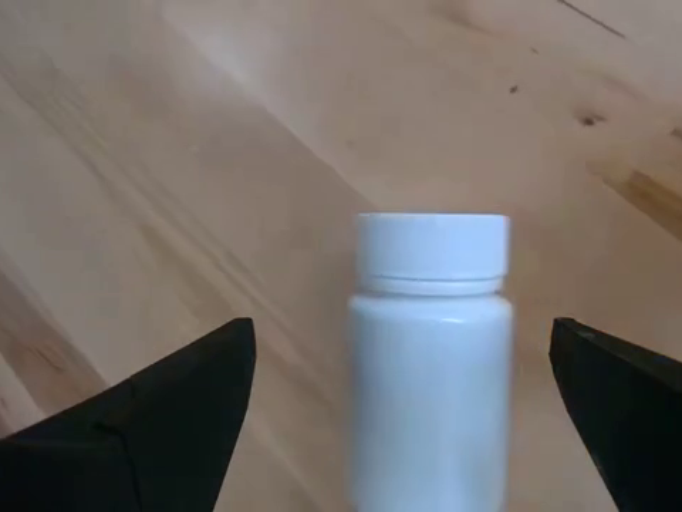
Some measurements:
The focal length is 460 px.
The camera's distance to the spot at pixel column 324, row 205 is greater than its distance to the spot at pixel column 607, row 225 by 36 mm.
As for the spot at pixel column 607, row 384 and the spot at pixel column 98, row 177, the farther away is the spot at pixel column 98, row 177.
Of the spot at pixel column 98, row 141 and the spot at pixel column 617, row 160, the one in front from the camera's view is the spot at pixel column 617, row 160.
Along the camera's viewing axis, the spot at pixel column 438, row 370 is 94 mm out.
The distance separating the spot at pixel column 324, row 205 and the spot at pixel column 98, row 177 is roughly 106 mm.
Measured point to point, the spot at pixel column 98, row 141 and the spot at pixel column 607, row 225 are 187 mm apart.
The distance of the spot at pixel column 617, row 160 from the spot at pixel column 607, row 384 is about 56 mm.
